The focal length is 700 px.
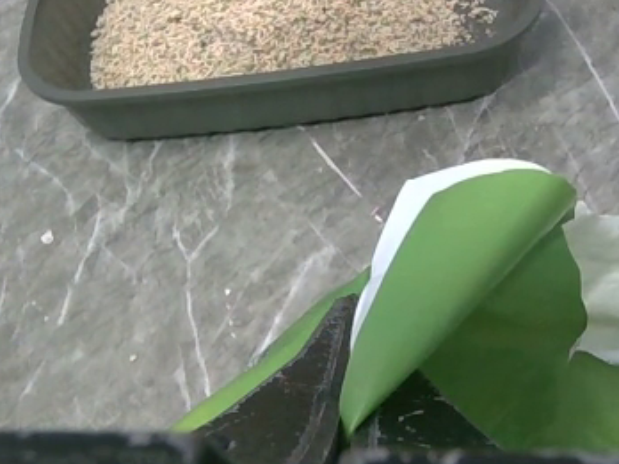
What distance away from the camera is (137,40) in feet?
1.83

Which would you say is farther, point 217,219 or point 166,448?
point 217,219

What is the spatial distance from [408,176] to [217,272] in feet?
0.44

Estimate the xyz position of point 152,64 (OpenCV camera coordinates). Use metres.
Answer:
(-0.117, -0.126, 0.541)

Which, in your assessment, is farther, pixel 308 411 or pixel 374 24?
pixel 374 24

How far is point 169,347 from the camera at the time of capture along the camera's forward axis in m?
0.41

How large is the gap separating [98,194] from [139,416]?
16.6 cm

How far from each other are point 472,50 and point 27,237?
31.1 centimetres

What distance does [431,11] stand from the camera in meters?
0.52

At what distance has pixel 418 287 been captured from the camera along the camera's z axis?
10.6 cm

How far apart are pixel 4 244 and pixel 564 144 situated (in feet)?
1.22

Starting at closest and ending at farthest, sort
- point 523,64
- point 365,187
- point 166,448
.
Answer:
point 166,448, point 365,187, point 523,64

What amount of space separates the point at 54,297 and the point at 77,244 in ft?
0.13

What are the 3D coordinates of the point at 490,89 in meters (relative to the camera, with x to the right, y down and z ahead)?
(0.123, -0.097, 0.462)

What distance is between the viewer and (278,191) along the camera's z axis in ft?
1.51

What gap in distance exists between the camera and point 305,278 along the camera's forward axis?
0.42 meters

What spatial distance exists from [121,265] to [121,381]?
3.09 inches

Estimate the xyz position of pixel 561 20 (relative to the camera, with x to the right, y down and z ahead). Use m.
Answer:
(0.186, -0.157, 0.497)

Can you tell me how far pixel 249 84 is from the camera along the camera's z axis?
0.43m

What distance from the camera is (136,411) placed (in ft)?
1.29

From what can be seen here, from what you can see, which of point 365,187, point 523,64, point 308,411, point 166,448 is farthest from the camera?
point 523,64

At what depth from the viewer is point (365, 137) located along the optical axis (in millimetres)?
470

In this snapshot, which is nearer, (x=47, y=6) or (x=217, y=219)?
(x=217, y=219)
